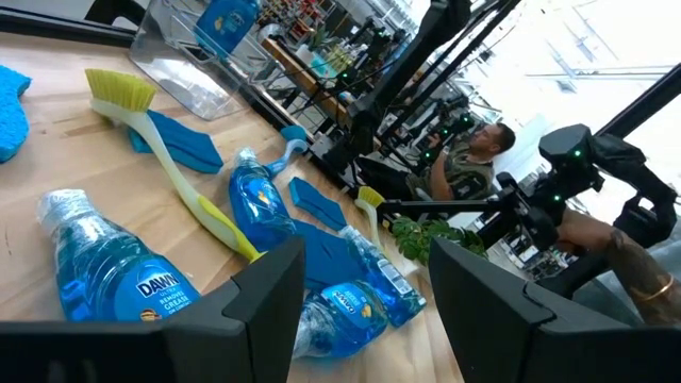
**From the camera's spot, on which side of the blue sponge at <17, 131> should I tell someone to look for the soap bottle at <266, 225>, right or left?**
right

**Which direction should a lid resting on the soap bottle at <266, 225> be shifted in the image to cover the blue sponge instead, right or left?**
left

